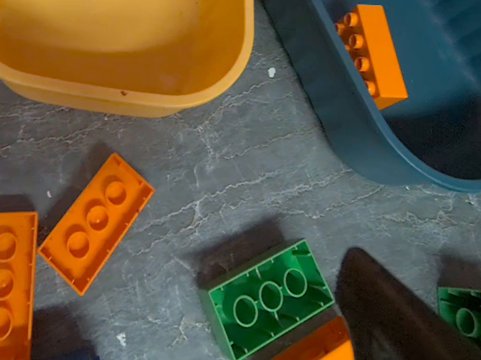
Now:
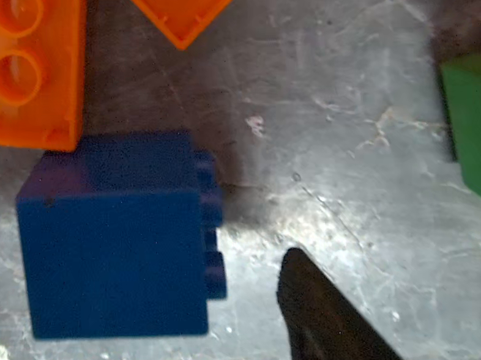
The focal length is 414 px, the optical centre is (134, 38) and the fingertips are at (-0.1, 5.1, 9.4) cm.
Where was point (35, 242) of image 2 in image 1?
out of view
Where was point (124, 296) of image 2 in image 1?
out of view
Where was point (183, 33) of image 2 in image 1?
[82, 287]
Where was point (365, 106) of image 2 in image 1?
[172, 318]
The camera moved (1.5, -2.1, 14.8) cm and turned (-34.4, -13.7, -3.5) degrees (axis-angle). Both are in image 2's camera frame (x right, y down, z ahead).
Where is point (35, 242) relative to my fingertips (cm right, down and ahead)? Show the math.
In image 1: out of view, so can't triangulate
Estimated depth ~ 8.8 cm
Right of the camera ~ -2.1 cm
Down from the camera ~ 4.0 cm
From the fingertips = (right, down, depth) - fingertips = (-2.1, 4.0, 8.8) - (-0.1, 5.1, 9.4) = (-2.0, -1.1, -0.6) cm
Is that point where the fingertips would close? maybe
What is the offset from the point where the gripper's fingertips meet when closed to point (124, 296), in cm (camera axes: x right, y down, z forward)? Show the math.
In image 1: out of view, so can't triangulate
Estimated depth ~ 8.8 cm
Right of the camera ~ -0.2 cm
Down from the camera ~ 5.1 cm
From the fingertips = (right, down, depth) - fingertips = (-0.2, 5.1, 8.8) - (-0.1, 5.1, 9.4) = (-0.1, 0.0, -0.6) cm
Is that point where the fingertips would close? yes
